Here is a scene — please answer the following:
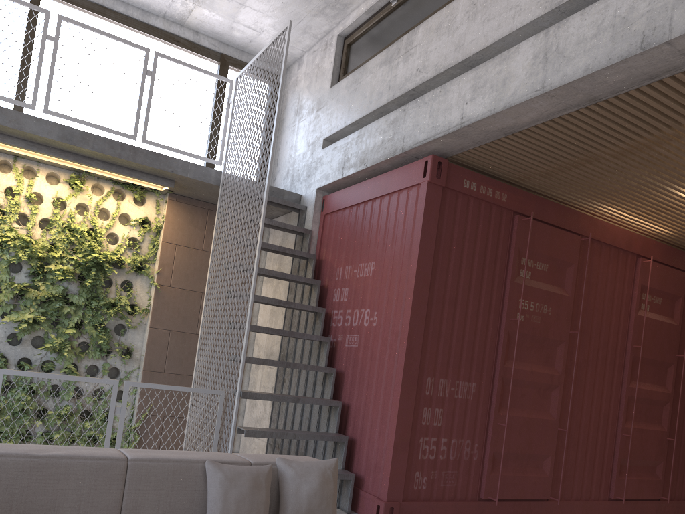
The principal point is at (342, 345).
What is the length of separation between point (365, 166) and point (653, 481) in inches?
185

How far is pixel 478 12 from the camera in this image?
14.5ft

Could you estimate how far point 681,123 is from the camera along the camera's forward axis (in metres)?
3.96

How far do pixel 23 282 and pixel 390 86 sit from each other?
14.1 ft

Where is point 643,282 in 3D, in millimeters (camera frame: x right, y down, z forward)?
(3264, -680, 6368)

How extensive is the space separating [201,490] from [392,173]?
354 cm

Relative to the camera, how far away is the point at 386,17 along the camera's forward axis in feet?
19.2

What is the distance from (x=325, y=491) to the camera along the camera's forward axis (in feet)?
10.2

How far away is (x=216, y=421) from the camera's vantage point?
16.7 ft

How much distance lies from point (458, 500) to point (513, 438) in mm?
801

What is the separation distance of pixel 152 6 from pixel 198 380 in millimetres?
4333

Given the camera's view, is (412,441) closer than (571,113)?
No

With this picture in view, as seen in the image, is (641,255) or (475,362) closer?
(475,362)

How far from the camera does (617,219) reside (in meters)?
6.14

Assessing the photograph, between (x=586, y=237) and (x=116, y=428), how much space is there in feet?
18.2

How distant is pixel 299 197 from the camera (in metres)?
6.76

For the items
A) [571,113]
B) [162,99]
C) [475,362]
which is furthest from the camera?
[162,99]

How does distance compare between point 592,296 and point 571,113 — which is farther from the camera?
point 592,296

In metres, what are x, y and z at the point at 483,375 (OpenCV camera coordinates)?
(1.27, 0.27, 5.30)

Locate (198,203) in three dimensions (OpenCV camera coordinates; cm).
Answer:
(-172, -169, 698)

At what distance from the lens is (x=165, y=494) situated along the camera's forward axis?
283 cm

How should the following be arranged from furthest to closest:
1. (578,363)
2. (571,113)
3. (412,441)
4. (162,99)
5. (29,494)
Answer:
1. (162,99)
2. (578,363)
3. (412,441)
4. (571,113)
5. (29,494)

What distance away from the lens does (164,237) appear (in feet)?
22.3
